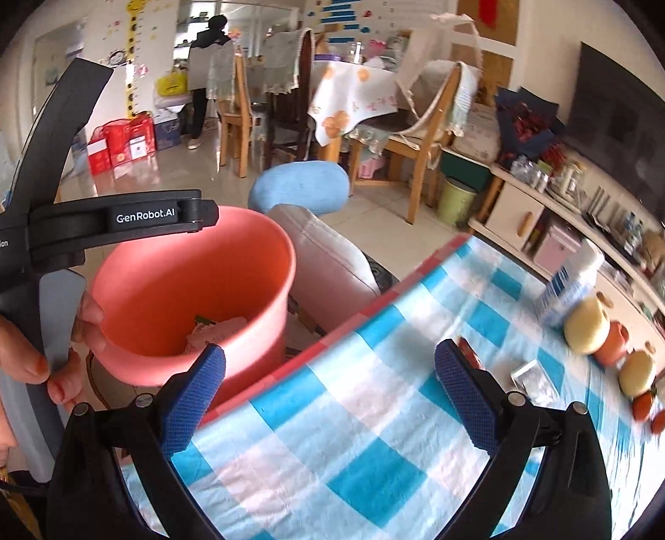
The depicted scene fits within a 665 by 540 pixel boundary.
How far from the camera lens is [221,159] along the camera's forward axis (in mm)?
1739

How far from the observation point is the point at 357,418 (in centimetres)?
18.1

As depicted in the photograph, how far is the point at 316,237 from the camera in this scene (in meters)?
0.345

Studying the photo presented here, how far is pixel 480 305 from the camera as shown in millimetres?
296

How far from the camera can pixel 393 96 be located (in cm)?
103.6

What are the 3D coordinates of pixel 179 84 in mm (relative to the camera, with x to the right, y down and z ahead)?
(-1652, -2030, 1932)

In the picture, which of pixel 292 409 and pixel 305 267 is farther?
pixel 305 267

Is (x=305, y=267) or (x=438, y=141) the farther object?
(x=438, y=141)

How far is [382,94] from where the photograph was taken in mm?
1032

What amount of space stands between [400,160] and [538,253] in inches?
44.72

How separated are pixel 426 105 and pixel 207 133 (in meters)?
2.680

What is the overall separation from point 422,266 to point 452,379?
274 millimetres

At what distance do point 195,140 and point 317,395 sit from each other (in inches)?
121.18

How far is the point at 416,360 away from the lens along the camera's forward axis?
228 millimetres

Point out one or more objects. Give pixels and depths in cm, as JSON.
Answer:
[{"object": "foil scrap", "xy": [530, 379], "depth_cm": 20.3}, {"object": "checked worktop", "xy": [376, 440], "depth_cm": 16.7}]

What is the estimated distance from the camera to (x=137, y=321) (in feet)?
0.797

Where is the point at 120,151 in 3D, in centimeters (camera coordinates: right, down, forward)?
(-208.3, -117.8, 173.9)

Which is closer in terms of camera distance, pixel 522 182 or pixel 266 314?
pixel 266 314
